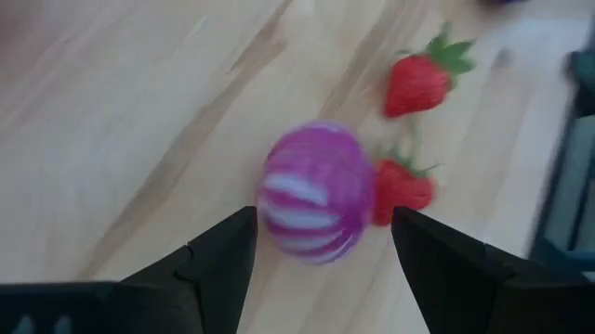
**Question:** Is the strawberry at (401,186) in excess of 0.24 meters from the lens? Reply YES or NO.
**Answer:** NO.

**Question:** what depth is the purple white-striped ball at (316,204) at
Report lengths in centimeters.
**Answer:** I'd estimate 10.1 centimeters.

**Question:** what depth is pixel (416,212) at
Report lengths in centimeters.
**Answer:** It's 9.7 centimeters away.

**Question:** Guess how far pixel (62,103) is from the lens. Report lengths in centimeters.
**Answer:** Its depth is about 11.0 centimeters.

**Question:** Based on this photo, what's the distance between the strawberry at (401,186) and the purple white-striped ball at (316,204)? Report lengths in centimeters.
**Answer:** 5.6 centimeters or so.

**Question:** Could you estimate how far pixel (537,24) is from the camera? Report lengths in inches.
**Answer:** The camera is 9.8 inches from pixel (537,24).

